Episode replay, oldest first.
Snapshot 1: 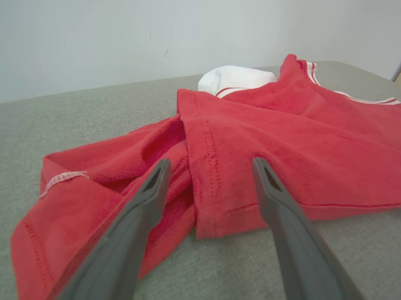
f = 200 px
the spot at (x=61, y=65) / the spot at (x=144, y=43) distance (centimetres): 18.3
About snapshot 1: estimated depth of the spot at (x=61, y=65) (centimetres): 43.0
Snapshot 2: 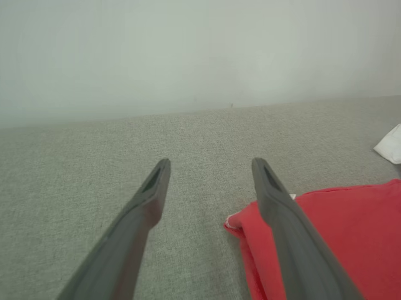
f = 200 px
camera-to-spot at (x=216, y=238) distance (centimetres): 16.1
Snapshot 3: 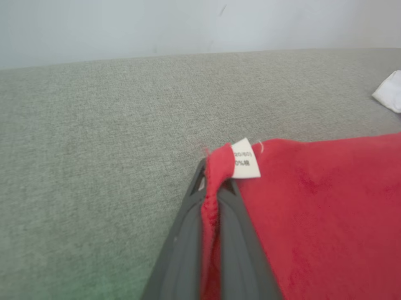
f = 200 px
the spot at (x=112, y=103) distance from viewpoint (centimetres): 16.3
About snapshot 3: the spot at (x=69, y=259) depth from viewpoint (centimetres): 8.7
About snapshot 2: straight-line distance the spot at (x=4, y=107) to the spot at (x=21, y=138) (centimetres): 19.3
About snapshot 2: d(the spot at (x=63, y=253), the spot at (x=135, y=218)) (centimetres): 11.5
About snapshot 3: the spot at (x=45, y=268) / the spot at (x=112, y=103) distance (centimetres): 11.8
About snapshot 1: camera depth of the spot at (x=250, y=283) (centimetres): 11.6
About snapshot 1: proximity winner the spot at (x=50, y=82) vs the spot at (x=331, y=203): spot at (x=331, y=203)
